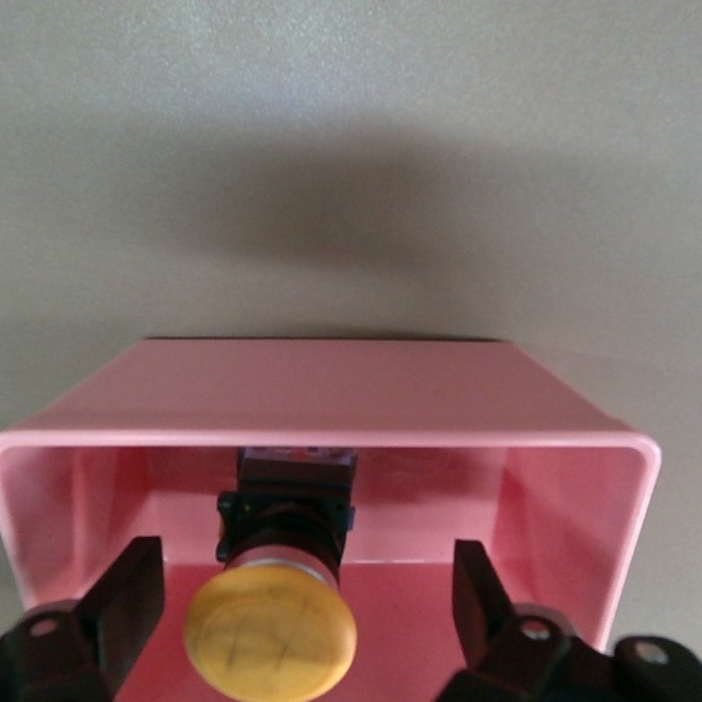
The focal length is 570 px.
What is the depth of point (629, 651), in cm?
10.0
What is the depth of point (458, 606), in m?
0.143
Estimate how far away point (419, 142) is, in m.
0.161
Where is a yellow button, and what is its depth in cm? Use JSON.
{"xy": [269, 635], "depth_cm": 12.0}
